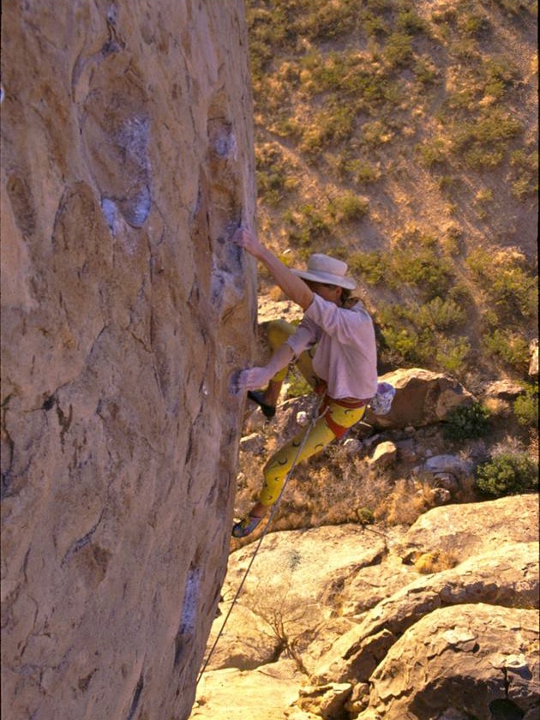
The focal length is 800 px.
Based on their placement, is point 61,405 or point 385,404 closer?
point 61,405

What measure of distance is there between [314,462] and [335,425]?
246 inches

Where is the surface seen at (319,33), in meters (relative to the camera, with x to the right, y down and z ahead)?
(1.05, -6.97, 17.05)

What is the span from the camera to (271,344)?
5398 mm

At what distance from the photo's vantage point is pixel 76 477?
2682mm

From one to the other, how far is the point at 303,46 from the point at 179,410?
15080 millimetres

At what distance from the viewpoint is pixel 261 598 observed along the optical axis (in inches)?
343

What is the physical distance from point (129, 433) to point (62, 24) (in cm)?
143

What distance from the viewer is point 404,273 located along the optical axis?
13344mm

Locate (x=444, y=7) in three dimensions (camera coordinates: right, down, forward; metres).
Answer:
(3.61, -7.30, 16.55)

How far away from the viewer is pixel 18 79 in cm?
231

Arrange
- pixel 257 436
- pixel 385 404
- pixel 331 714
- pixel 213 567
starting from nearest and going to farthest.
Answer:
pixel 213 567, pixel 385 404, pixel 331 714, pixel 257 436

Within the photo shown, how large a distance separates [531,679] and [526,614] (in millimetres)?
629

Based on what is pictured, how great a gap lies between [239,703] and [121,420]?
4.52 metres

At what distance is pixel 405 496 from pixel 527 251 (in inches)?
204

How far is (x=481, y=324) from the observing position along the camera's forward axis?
1298 centimetres

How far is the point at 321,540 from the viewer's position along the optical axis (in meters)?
10.0

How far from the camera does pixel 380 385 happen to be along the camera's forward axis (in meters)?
5.63

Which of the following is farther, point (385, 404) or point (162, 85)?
point (385, 404)

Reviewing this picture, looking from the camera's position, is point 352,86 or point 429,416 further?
point 352,86

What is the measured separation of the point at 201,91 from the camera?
150 inches

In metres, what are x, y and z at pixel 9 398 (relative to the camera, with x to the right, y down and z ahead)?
(-0.74, 0.11, 2.29)

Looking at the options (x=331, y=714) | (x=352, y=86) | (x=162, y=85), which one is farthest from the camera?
(x=352, y=86)
